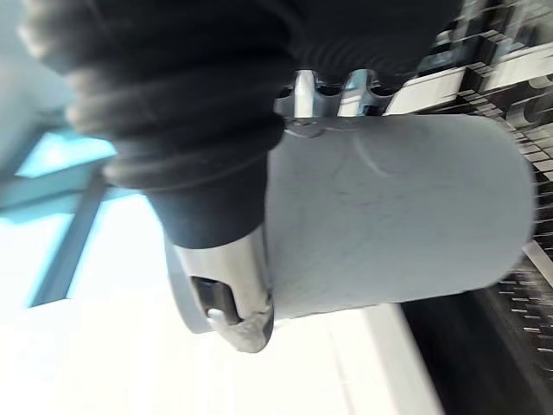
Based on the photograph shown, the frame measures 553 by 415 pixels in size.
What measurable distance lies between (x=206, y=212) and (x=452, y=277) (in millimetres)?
100

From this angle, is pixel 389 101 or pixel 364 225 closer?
pixel 364 225

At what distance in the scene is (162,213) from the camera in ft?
0.204

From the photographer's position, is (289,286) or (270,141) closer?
(270,141)

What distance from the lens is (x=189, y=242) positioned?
6.6cm

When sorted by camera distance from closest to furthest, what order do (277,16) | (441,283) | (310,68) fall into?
(277,16) → (310,68) → (441,283)

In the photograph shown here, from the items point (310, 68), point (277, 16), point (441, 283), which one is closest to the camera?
point (277, 16)

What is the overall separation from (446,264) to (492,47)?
22.63 inches

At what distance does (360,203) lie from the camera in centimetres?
8.9

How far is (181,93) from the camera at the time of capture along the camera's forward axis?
4.7cm

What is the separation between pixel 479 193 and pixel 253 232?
8.4cm

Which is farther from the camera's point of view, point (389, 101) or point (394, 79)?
point (389, 101)

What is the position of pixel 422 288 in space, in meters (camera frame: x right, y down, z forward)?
(0.060, 0.028, 0.103)

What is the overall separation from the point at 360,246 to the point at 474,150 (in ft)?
0.185

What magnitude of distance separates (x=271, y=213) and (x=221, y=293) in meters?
0.030

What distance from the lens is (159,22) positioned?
0.042m

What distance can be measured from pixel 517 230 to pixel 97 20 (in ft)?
0.456

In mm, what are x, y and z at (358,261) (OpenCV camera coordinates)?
(32, 16, 93)

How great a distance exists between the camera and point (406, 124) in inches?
3.87

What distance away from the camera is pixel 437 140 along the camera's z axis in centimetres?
9.5

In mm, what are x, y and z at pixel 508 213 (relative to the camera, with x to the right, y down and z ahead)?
(89, -2, 96)

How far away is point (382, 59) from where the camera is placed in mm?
72

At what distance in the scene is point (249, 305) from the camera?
79mm
